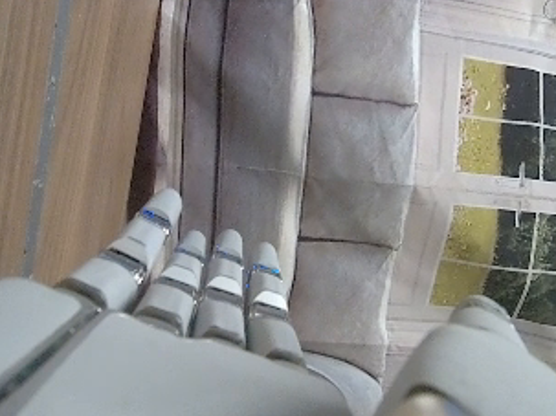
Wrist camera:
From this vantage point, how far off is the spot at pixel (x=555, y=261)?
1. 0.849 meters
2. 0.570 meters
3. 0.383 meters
2.
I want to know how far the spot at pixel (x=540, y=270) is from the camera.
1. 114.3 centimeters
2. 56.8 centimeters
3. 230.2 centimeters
2.
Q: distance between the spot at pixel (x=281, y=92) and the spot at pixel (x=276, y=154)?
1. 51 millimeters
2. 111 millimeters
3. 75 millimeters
3.
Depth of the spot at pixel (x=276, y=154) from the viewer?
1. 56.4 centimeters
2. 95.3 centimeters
1.
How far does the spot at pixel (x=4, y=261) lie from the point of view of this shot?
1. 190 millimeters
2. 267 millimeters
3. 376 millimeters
2.
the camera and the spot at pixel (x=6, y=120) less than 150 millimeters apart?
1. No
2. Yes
1.
